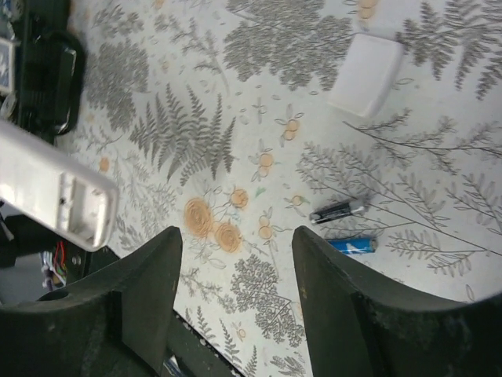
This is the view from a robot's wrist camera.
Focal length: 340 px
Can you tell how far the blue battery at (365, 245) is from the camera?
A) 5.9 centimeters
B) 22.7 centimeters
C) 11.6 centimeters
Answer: B
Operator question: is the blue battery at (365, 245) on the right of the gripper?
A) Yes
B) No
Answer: A
